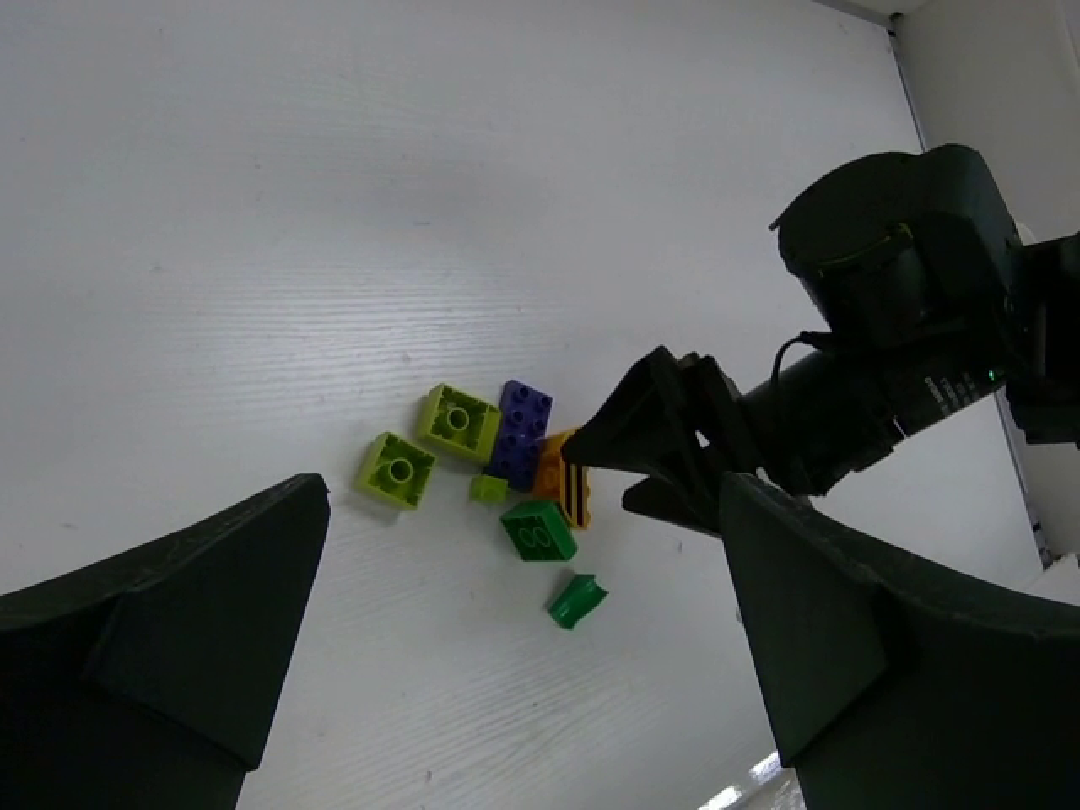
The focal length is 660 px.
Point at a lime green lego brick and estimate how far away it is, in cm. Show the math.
Location: (395, 471)
Edge pixels: (365, 457), (425, 484)
Apparent size = √((425 - 365)² + (484 - 457)²) = 66 px
Physical size ≈ 3.5 cm
Depth = focal length × physical size / apparent size = 660 × 3.5 / 66 = 35.0 cm
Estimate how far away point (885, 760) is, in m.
0.079
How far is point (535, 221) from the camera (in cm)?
45.6
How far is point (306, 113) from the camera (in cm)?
37.9
